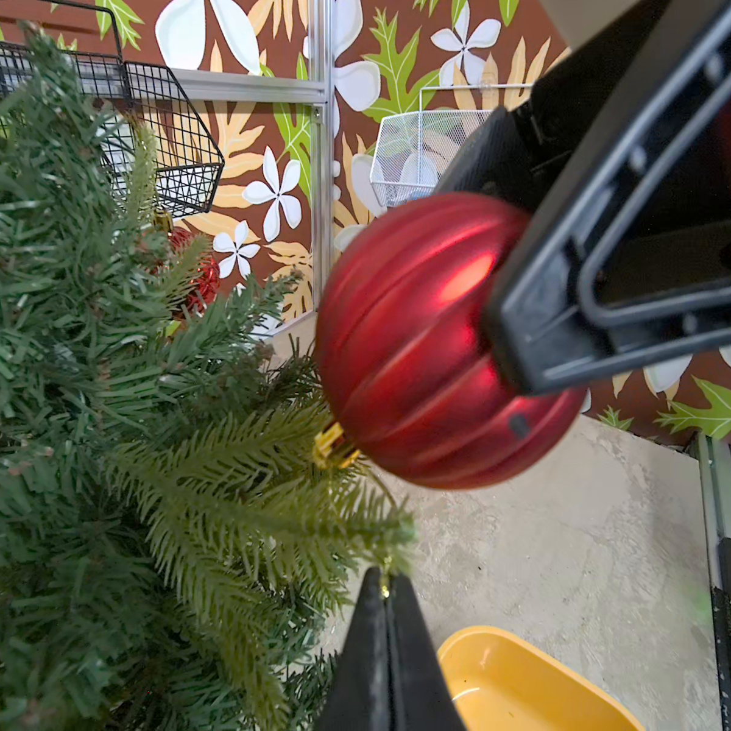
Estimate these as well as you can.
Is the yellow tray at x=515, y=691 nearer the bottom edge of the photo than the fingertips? yes
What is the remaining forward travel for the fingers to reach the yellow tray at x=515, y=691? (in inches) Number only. 4.6
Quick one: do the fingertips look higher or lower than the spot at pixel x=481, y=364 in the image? lower
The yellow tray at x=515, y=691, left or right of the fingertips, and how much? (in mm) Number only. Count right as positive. 104
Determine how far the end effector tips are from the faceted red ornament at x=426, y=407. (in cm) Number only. 5.2
